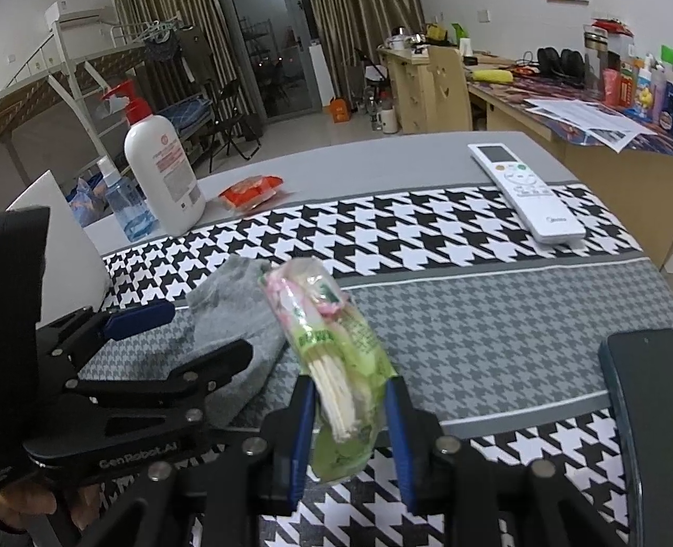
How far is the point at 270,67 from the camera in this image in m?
3.210

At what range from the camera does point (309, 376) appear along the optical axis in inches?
4.46

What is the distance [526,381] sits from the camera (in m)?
0.147

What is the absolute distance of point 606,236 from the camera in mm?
212

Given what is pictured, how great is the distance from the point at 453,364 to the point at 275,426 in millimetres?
118

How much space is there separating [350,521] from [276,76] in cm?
410.0

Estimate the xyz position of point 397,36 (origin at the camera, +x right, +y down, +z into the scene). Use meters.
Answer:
(0.502, -2.111, 2.235)

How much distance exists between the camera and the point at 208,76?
2.913 m

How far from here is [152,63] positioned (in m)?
2.798

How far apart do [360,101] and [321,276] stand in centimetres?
345.9

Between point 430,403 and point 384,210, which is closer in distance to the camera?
point 430,403

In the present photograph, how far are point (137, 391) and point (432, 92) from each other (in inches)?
68.77

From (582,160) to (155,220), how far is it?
0.707 metres

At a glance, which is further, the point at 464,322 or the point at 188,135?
the point at 188,135

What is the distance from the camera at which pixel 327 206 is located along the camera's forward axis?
0.320 meters

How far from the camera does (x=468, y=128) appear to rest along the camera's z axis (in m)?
0.830

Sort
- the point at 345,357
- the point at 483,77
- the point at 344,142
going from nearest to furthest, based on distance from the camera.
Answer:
the point at 345,357 < the point at 483,77 < the point at 344,142

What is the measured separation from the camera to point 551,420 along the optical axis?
0.127 meters

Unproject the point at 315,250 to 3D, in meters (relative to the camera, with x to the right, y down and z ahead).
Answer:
(-0.017, -0.019, 0.269)

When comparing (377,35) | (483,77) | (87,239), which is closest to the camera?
(87,239)

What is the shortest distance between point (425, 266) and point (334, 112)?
3.215m

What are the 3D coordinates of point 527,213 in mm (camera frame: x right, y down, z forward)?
(155, -52, 226)

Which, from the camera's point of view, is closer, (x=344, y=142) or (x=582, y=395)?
(x=582, y=395)
